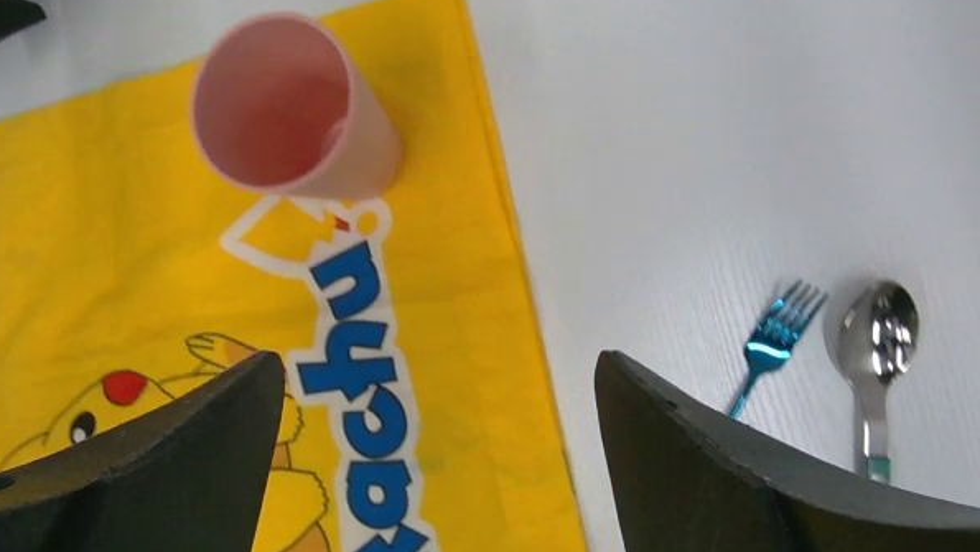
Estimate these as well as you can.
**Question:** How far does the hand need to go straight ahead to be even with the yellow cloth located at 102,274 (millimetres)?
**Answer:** ~221mm

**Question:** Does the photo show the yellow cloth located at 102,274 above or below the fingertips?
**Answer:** above

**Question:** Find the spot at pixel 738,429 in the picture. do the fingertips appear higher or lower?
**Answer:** higher

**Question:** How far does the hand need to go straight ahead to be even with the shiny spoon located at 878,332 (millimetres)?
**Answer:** ~114mm

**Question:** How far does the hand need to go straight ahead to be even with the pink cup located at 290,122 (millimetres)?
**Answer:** ~240mm

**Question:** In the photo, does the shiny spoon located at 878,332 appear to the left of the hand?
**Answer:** no

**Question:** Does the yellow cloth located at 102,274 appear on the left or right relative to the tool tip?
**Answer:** left

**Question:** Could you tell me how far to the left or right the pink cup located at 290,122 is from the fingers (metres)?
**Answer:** 0.09m left

